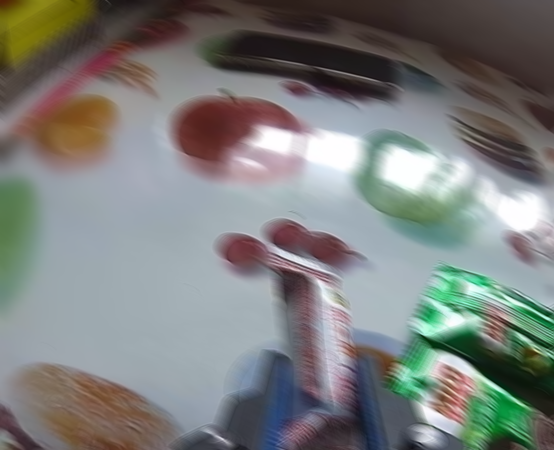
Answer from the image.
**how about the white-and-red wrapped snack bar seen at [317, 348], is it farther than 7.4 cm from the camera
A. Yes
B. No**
A. Yes

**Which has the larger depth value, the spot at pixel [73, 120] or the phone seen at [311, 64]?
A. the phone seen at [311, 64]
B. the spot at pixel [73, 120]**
A. the phone seen at [311, 64]

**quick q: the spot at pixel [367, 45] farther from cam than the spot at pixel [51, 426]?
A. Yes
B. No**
A. Yes

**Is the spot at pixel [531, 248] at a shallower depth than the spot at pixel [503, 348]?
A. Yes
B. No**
B. No

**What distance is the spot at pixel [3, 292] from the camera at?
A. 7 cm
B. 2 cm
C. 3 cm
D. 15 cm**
D. 15 cm

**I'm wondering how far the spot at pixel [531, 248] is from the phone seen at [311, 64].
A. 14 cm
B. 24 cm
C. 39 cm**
B. 24 cm

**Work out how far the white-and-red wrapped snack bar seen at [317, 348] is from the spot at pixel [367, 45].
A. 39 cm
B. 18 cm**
A. 39 cm

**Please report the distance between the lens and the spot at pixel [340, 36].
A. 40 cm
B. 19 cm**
A. 40 cm

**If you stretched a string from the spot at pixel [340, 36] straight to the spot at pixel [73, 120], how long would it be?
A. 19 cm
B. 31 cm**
B. 31 cm

